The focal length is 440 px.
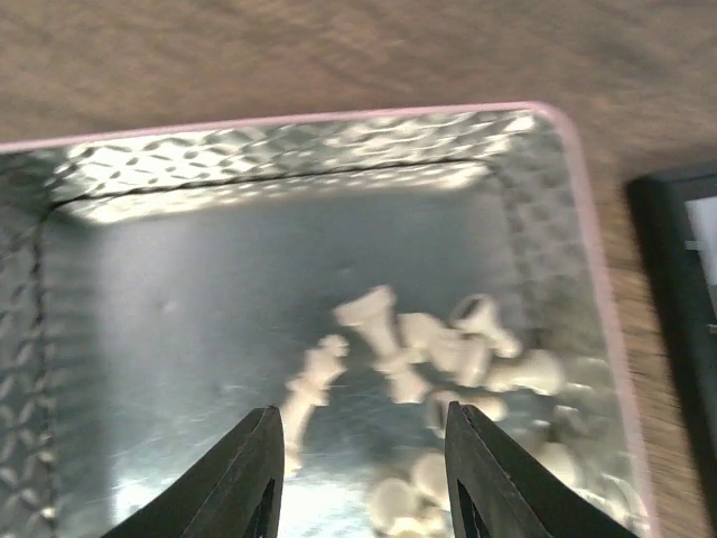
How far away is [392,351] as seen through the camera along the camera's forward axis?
0.149 m

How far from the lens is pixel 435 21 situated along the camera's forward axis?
0.182 metres

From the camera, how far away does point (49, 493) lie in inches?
5.55

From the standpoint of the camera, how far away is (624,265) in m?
0.176

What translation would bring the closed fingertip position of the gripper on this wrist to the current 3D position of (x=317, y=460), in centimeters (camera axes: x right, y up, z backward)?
(-1.6, -3.0, -5.7)

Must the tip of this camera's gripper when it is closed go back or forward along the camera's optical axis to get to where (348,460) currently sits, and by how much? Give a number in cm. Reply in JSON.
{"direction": "forward", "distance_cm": 5.7}

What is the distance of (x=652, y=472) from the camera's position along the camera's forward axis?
0.544 feet

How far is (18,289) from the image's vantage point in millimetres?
138

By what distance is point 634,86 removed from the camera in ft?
0.614

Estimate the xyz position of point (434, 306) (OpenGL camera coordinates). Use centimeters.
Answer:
(2.6, -1.2, -16.3)

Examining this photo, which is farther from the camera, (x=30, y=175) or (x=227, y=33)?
(x=227, y=33)

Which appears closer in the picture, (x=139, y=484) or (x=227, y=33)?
(x=139, y=484)

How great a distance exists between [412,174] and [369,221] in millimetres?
25

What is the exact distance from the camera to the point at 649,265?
0.567ft

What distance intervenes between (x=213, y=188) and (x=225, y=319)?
0.156 feet

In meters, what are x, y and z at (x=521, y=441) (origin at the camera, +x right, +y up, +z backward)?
(0.058, -0.061, -0.159)

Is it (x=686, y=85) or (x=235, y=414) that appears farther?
(x=686, y=85)

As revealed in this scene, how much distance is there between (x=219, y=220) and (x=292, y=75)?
0.065 meters

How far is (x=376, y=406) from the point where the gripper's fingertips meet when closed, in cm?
6.2

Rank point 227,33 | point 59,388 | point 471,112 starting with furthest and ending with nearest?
1. point 227,33
2. point 59,388
3. point 471,112

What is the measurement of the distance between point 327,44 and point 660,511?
0.222m

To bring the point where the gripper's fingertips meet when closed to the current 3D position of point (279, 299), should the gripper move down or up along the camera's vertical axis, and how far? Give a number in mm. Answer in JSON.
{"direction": "up", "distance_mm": 25}

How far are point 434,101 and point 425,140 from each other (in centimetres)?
4.1

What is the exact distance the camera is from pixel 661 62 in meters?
0.190

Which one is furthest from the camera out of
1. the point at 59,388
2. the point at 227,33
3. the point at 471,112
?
the point at 227,33

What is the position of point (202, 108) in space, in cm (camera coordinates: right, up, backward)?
(-6.1, 6.3, -16.6)

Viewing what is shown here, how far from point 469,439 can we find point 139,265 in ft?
0.417
